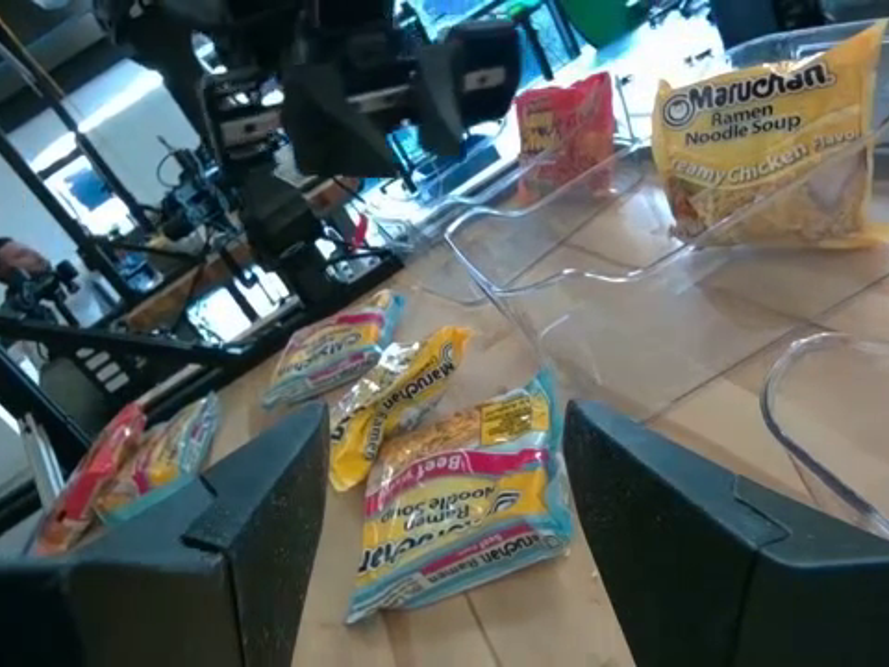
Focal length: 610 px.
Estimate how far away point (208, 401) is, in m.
0.594
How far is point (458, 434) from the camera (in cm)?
33.9
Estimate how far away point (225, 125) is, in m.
0.335
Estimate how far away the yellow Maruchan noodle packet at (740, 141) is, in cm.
34.7
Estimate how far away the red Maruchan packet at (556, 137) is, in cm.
61.7
